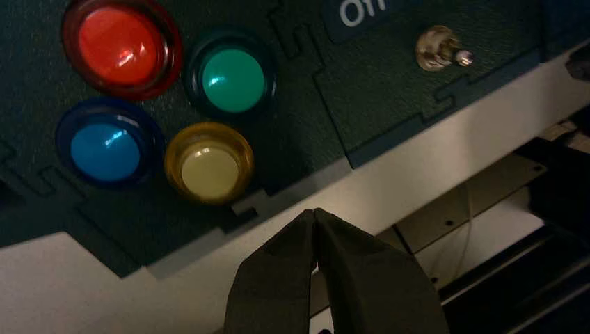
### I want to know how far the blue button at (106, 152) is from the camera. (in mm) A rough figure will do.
99

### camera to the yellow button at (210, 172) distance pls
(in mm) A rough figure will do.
110

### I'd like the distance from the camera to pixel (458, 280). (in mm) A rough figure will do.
323

